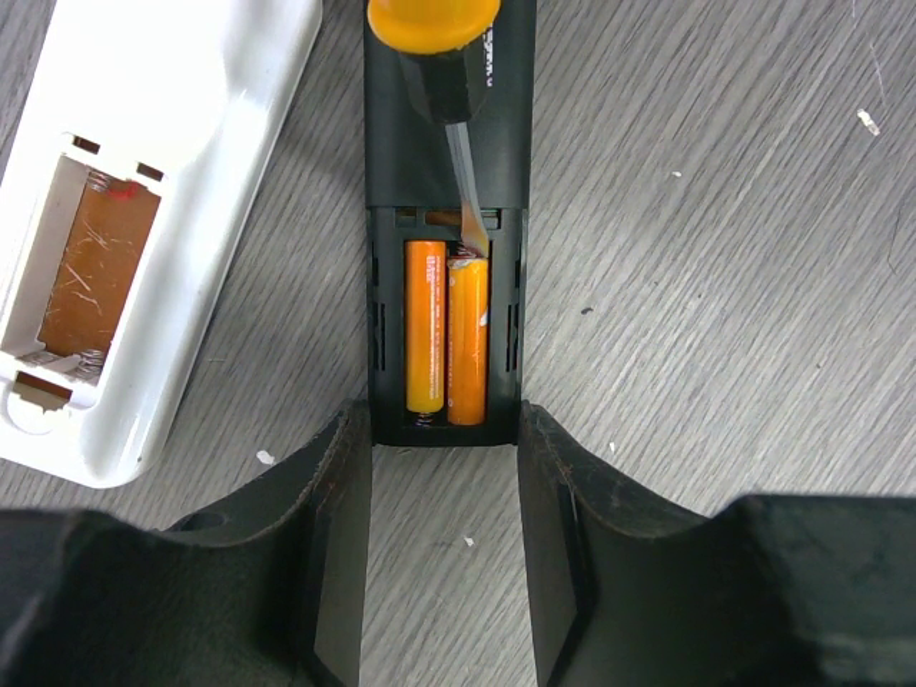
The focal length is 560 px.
Prompt: Compute the distance along the gripper's forward axis from the finger tips to the screwdriver blade seen at column 464, row 195.
Response: 1.2in

Prompt: Find the left/right offset of the screwdriver blade seen at column 464, row 195 relative to the tips of the gripper.
Response: right by 0.2in

Prompt: How far must you still advance to be level with the black remote seen at column 445, row 216?
Response: 1.2in

Prompt: is it lined up with the black remote seen at column 445, row 216 within 0.65in or not
Answer yes or no.
Response: no

